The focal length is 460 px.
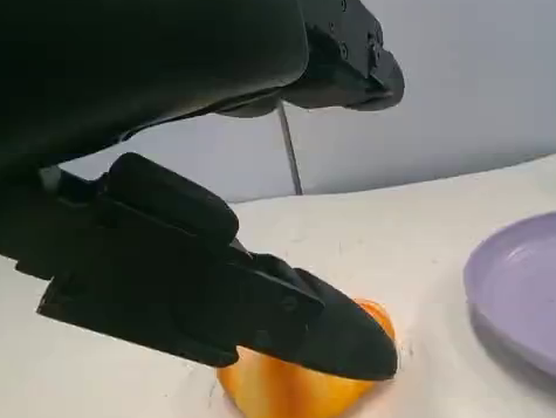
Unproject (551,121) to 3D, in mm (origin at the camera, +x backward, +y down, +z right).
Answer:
(-557, -113, 350)

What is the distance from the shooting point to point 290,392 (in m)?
0.248

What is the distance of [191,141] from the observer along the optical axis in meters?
0.603

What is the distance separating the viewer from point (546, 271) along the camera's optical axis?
0.332 m

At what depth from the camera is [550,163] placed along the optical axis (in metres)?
0.556

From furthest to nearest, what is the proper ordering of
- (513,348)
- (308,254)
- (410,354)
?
1. (308,254)
2. (410,354)
3. (513,348)

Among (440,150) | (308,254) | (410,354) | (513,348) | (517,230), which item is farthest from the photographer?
(440,150)

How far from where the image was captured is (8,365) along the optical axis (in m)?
0.393

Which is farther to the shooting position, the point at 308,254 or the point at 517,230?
the point at 308,254

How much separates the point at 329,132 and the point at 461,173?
0.186 metres

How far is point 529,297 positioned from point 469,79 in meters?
0.325

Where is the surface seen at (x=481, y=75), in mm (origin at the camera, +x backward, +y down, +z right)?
(-537, -163, 248)

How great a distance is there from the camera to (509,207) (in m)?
0.466

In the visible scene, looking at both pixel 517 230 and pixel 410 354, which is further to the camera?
pixel 517 230

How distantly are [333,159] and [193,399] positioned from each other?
0.375 metres

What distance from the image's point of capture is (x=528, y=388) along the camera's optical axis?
0.246 m

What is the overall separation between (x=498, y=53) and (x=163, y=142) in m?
0.430

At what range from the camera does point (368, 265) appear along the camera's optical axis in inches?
16.63

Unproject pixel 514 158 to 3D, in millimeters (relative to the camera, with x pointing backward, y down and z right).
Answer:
(-582, -67, 312)

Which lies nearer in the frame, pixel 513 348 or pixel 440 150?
pixel 513 348

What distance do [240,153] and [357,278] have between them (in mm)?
270

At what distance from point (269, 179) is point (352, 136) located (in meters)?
0.125

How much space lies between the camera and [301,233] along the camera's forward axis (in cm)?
52.3
